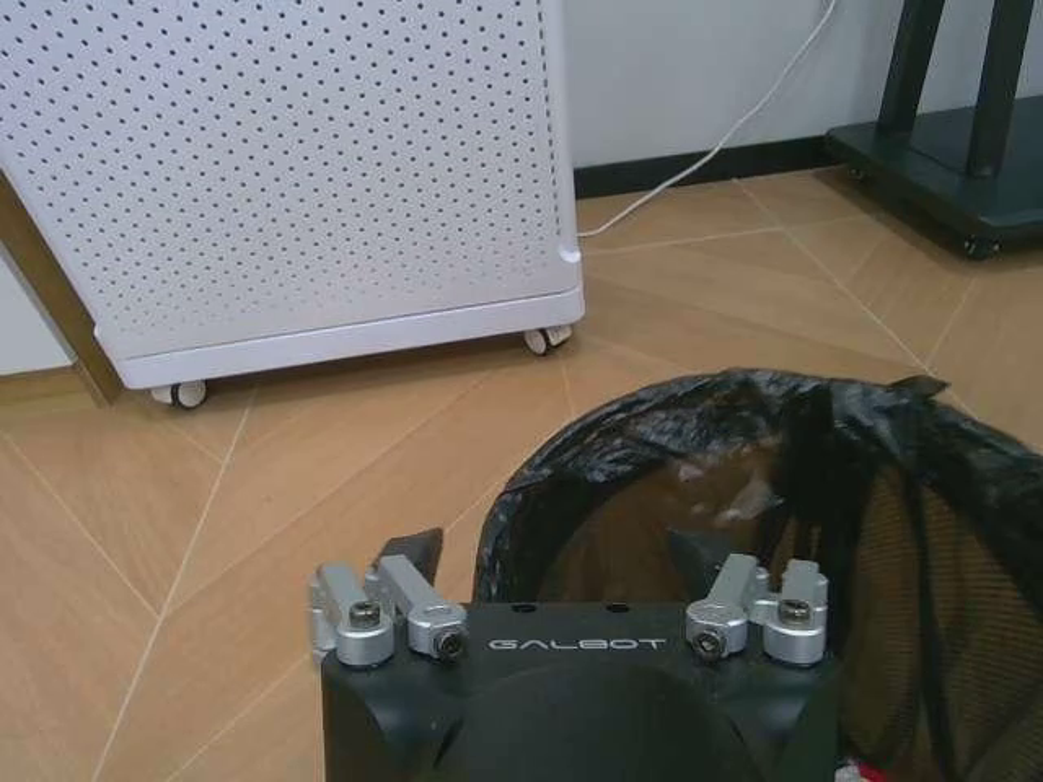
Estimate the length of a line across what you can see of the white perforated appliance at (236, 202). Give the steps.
Actual size ≈ 54.5 cm
Opposite edges: (25, 202), (572, 202)
Size in the image = 572 − 25 = 547 px
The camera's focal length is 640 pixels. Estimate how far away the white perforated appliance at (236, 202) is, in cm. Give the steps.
Depth = focal length × actual size / size in the image = 640 × 54.5 / 547 = 63.8 cm
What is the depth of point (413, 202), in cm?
65.9
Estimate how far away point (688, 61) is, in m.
1.091
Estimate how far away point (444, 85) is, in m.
0.596
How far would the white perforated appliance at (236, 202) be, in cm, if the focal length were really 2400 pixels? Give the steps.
Depth = focal length × actual size / size in the image = 2400 × 54.5 / 547 = 239.1 cm
